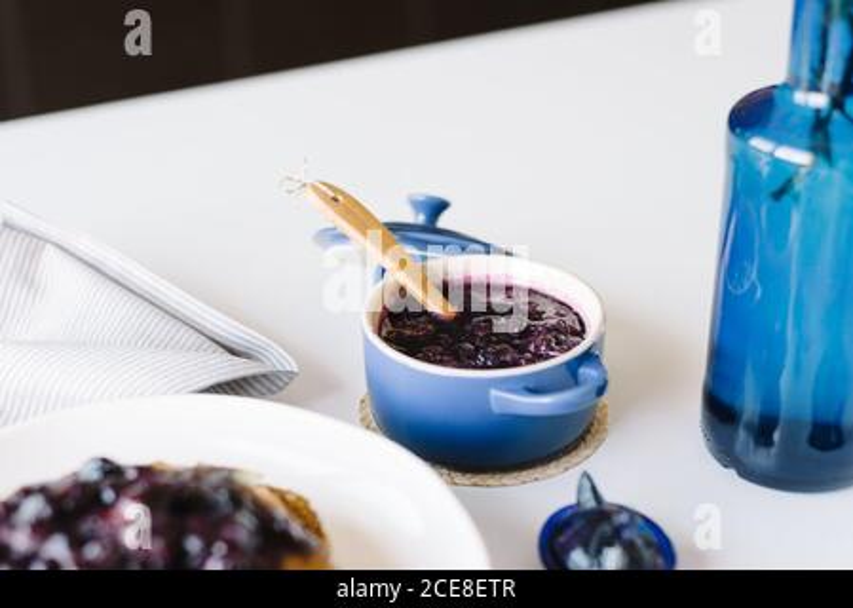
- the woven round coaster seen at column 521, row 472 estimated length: 0.101 m
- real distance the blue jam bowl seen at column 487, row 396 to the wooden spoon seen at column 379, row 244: 0.094 m
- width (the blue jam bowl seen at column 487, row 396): 0.099 m
